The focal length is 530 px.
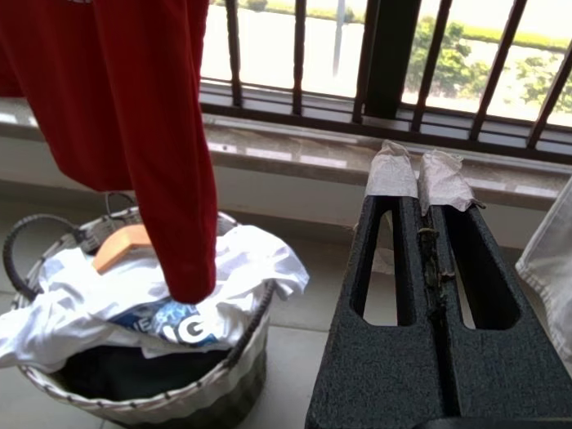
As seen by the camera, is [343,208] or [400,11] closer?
[400,11]

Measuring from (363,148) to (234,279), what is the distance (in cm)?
45.7

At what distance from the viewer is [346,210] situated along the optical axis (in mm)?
1189

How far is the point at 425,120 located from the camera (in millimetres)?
1075

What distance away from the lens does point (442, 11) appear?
89.5 centimetres

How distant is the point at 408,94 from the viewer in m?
1.07

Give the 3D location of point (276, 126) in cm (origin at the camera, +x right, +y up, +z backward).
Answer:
(-1.6, 19.1, -115.4)

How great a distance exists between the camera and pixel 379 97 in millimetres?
1045

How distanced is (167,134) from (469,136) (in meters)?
0.83

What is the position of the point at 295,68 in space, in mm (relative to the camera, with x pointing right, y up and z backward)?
(21, 293, -1057)

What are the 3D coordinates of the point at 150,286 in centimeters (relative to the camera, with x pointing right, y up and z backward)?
(-19.6, -10.6, -83.7)

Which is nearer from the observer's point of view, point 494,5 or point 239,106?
point 494,5

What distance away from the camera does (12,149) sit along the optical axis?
4.221ft

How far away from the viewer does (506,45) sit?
0.91 metres

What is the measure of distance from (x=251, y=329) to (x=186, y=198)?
0.39 m

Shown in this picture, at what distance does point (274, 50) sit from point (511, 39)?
46.7cm

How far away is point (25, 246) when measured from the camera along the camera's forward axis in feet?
4.39

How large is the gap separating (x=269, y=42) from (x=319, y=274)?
0.53 meters

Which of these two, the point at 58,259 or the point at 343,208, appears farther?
the point at 343,208

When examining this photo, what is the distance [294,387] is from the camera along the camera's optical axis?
106.4cm

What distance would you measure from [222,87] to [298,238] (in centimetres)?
39.6
